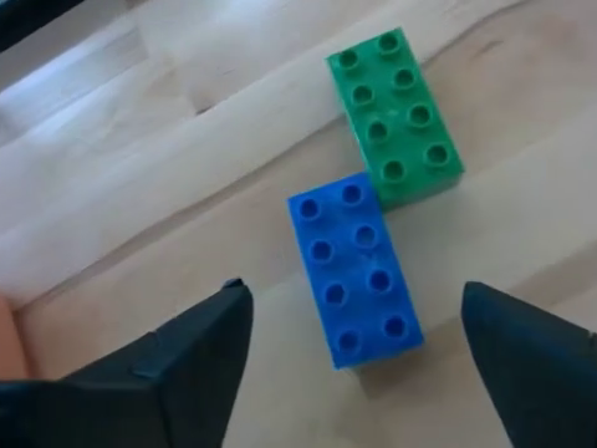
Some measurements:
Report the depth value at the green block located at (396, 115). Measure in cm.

14.7

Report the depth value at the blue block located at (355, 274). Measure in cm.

13.9

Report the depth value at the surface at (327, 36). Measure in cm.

18.0

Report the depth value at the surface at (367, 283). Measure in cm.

13.5

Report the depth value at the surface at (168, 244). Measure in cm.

17.9

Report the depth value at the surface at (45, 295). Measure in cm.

18.9

